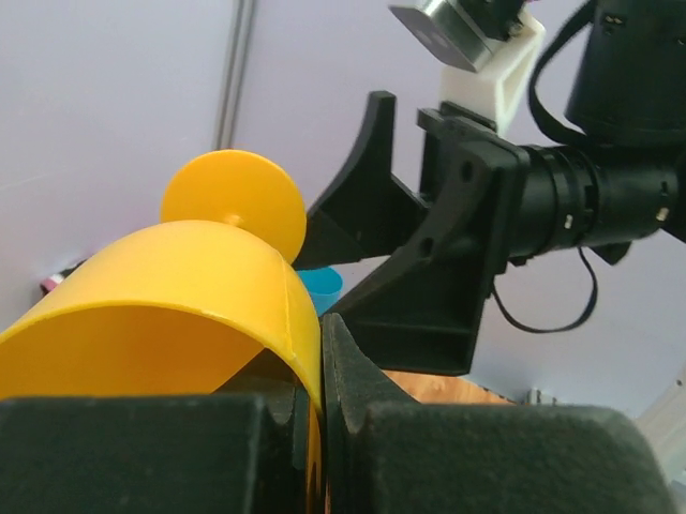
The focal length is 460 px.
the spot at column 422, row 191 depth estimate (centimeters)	27
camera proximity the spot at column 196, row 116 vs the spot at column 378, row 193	spot at column 378, row 193
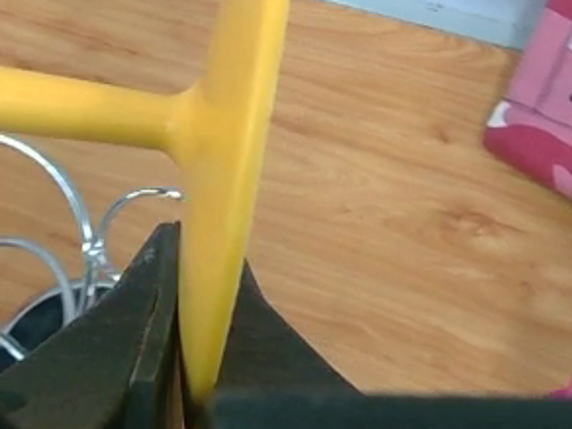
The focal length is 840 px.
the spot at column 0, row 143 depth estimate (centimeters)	64
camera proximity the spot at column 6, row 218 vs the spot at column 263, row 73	spot at column 263, row 73
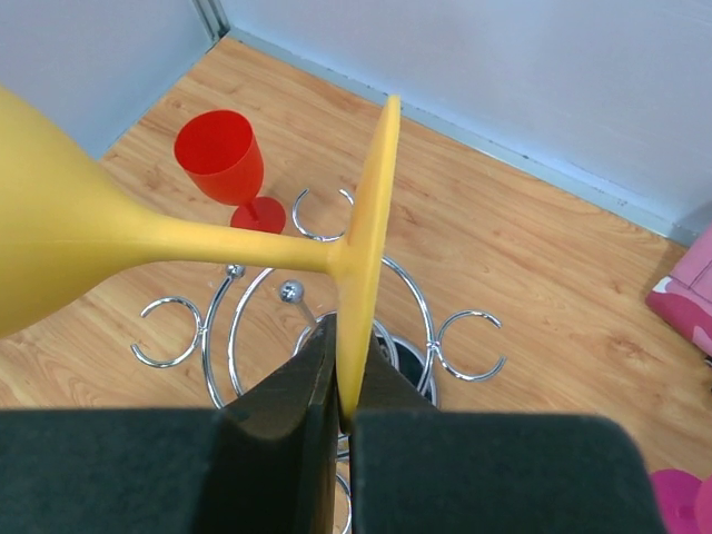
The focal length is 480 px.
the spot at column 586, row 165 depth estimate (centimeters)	60
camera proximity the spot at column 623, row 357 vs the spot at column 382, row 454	spot at column 382, row 454
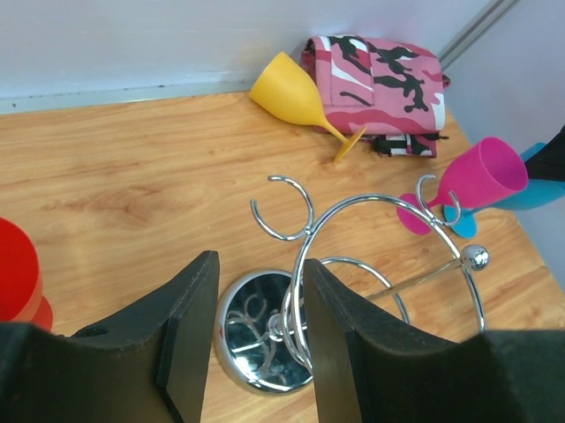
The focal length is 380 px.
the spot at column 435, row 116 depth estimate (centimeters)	65
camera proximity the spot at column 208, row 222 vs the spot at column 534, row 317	spot at column 208, row 222
